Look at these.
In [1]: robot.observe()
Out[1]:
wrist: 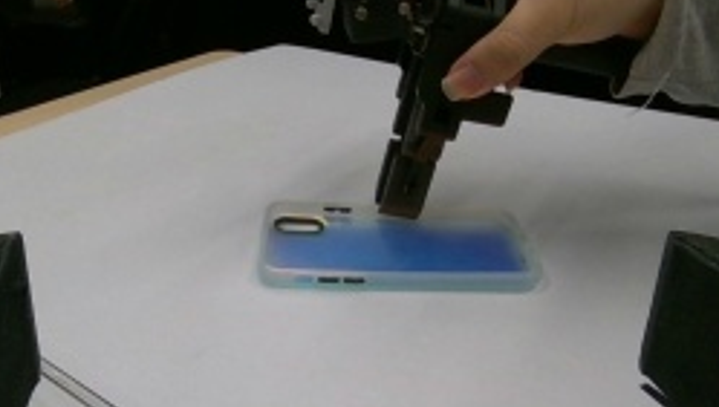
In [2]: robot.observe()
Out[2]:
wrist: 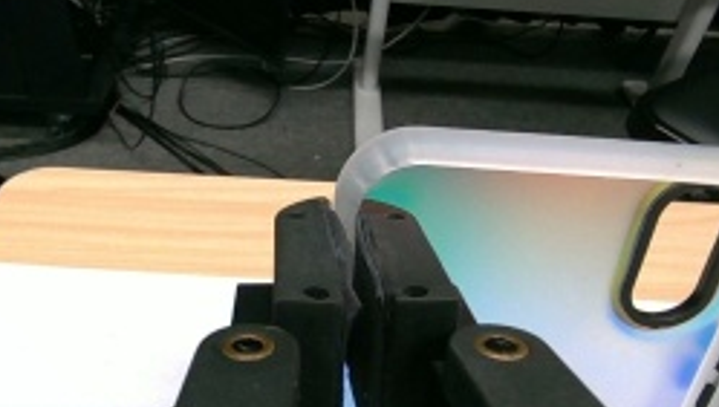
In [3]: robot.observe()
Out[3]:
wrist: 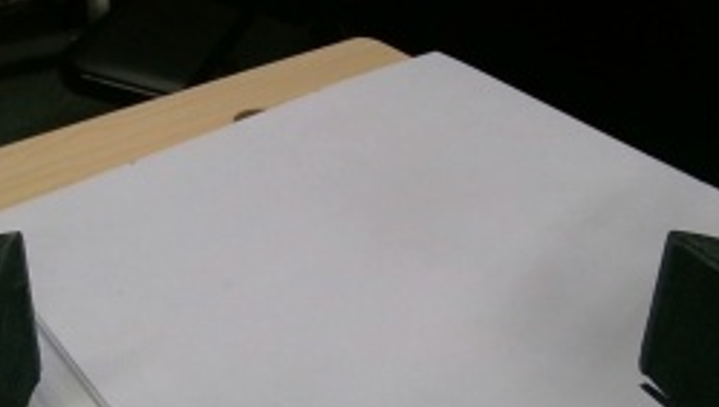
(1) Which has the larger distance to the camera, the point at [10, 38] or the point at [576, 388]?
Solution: The point at [10, 38]
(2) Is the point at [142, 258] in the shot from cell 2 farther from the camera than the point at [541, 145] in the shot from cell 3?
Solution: Nope
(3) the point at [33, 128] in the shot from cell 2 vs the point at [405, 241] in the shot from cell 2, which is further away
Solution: The point at [33, 128] in the shot from cell 2
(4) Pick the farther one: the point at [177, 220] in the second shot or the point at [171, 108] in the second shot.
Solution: The point at [171, 108] in the second shot
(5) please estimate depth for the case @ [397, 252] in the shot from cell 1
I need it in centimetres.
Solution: 35.2 cm
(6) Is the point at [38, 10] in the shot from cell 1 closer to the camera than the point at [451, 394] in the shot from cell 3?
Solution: Nope
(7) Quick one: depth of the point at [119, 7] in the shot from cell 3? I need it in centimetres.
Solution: 114.8 cm
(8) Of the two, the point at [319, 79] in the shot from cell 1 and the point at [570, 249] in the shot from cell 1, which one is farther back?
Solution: The point at [319, 79] in the shot from cell 1
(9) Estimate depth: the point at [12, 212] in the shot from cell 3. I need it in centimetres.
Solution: 39.7 cm
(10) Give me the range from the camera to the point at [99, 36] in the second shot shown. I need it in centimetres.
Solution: 152.5 cm
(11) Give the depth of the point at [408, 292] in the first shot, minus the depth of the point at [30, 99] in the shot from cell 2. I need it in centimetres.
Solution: -102.6 cm
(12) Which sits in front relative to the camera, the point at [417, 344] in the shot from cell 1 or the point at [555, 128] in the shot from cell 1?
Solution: The point at [417, 344] in the shot from cell 1
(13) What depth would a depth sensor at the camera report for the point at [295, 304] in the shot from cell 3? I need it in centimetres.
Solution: 38.2 cm
